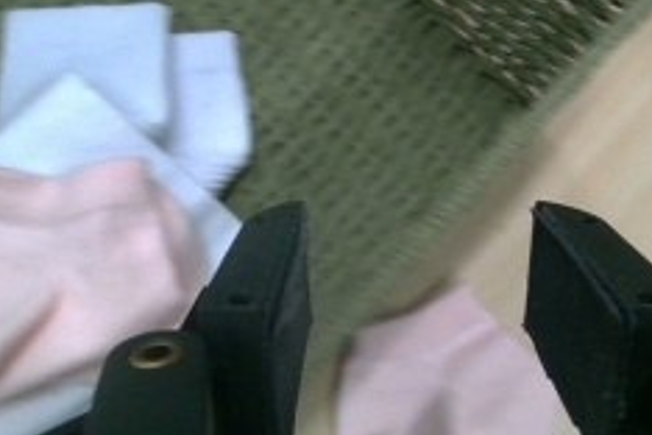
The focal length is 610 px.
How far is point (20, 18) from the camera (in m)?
0.260
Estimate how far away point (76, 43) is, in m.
0.259
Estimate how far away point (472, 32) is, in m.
0.309
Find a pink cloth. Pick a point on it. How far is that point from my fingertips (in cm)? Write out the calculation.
Where the fingertips would meet: at (414, 252), depth ~ 11.4 cm
Pink cloth: at (447, 400), depth ~ 27.6 cm
Ahead = object depth - fingertip depth = 27.6 - 11.4 = 16.2 cm
Right of the fingertips ~ 2.9 cm
Down from the fingertips ~ 7.8 cm
Straight-line distance = sqrt(ahead**2 + right**2 + down**2) = sqrt(16.2**2 + 2.9**2 + 7.8**2) = 18.2 cm
